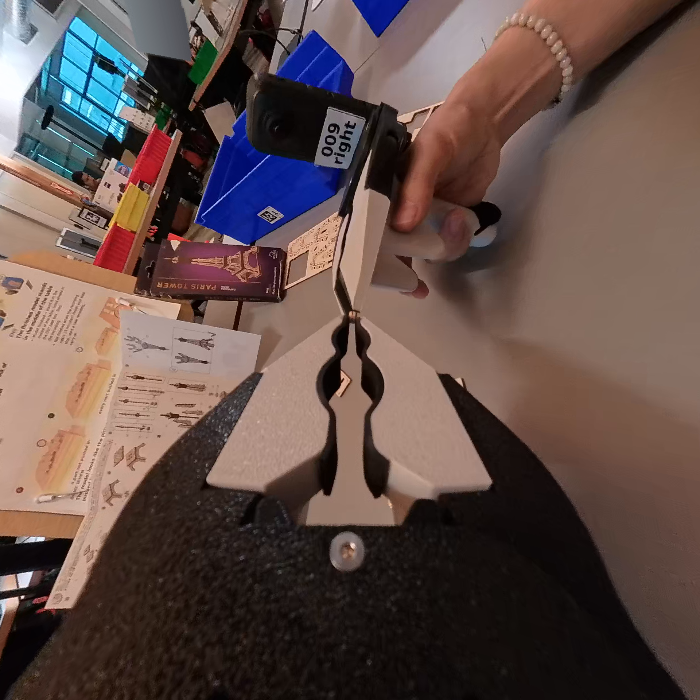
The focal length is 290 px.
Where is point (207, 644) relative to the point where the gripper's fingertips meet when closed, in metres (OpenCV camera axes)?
(-0.020, 0.055, -0.112)

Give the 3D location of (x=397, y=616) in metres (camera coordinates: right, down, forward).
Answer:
(0.007, 0.039, 0.043)

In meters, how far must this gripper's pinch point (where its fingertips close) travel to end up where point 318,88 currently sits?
0.18

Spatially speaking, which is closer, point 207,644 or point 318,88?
point 207,644

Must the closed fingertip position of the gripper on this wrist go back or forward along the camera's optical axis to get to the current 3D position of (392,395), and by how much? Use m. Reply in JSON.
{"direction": "back", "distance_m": 0.064}

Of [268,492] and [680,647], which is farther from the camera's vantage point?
[680,647]

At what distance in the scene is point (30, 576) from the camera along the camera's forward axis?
1.10m

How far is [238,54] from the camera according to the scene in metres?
2.66

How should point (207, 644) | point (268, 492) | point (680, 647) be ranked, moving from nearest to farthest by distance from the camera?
point (207, 644) → point (268, 492) → point (680, 647)

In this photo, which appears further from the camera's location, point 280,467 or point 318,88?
point 318,88

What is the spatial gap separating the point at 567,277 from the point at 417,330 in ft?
0.38

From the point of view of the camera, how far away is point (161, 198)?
5.985 ft

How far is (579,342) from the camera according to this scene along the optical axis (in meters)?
0.19

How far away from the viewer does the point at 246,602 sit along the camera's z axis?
44 millimetres

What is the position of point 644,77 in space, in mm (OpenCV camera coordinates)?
(208, -192, 207)

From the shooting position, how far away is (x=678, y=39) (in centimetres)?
20.0

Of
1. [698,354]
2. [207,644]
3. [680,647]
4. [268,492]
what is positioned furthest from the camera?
[698,354]

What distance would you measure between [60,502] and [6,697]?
1819mm

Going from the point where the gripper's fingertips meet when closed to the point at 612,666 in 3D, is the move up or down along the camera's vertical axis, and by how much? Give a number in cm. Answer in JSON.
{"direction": "down", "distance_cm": 5.6}

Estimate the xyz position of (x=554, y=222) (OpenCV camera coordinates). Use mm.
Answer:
(152, -95, 219)

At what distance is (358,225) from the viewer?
6.14 inches

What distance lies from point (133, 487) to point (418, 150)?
0.46 meters

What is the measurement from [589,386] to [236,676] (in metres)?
0.21

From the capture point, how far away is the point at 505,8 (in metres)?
0.32

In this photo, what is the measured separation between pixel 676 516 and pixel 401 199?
0.695 feet

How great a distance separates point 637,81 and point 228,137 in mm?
646

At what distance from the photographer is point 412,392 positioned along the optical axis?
90 mm
